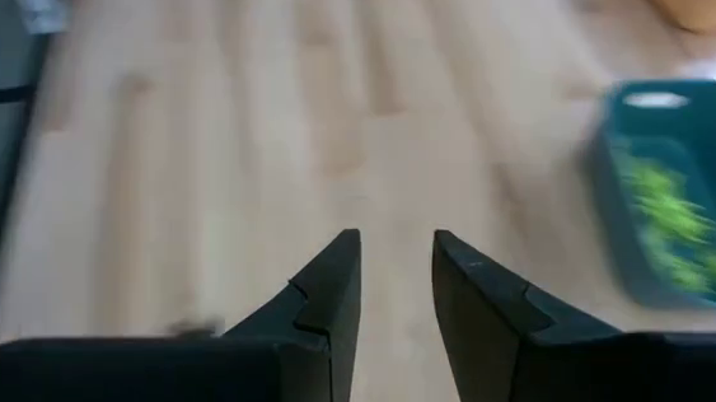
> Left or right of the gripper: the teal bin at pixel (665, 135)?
right
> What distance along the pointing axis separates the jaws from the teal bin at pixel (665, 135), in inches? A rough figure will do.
9 inches
